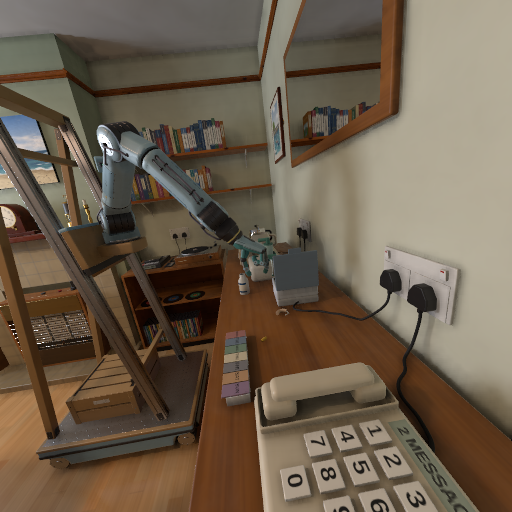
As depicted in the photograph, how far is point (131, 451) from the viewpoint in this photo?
1.079 m

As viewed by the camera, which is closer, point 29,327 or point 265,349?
point 265,349

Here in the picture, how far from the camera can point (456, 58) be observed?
313mm

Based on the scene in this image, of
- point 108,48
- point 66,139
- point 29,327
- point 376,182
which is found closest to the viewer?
point 376,182

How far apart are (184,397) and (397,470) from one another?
1.255 m

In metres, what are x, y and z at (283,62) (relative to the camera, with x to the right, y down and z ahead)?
(0.145, -1.021, 1.122)

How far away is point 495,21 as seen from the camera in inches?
10.40

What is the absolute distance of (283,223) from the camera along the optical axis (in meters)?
1.727

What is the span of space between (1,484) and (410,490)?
188.4 centimetres

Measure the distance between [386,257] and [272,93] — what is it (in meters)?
1.481

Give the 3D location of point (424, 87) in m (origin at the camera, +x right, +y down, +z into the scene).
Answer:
(0.292, -0.292, 0.368)

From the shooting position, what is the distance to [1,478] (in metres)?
1.087

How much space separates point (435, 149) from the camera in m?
0.365

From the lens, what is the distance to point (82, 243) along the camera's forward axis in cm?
86.5

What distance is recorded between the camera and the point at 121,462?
1089 millimetres

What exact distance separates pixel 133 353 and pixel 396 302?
1107mm

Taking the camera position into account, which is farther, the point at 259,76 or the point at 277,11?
the point at 259,76

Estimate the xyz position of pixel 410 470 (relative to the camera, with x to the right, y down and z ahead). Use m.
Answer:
(0.178, 0.247, 0.244)

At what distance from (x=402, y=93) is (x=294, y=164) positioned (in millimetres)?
732

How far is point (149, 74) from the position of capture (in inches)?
67.55

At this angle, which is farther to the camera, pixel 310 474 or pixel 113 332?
pixel 113 332

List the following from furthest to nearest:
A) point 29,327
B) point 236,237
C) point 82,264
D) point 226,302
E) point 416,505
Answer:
point 29,327 → point 82,264 → point 226,302 → point 236,237 → point 416,505

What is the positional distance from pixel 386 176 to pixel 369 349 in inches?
15.74
